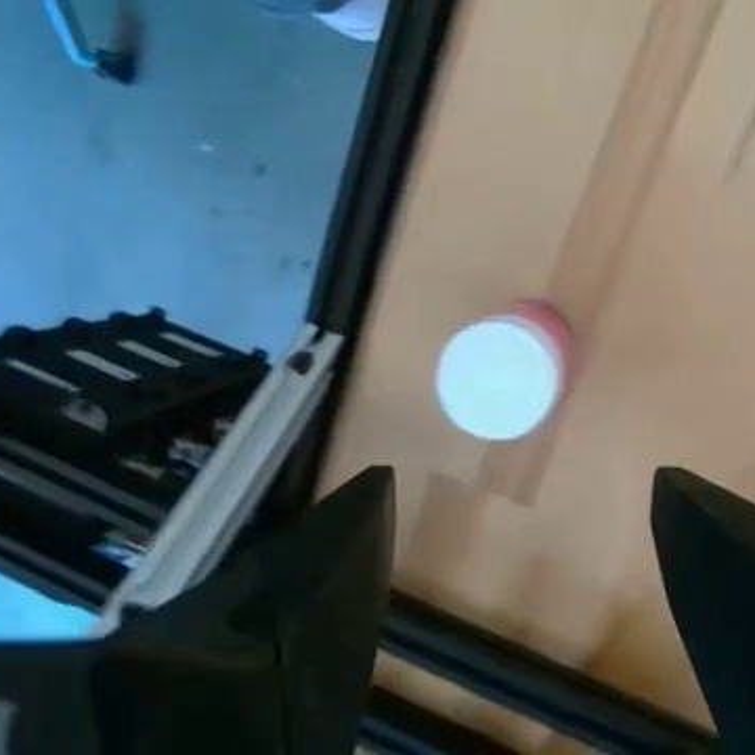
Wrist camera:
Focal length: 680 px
width across the white cap seen at 500,370	4 cm
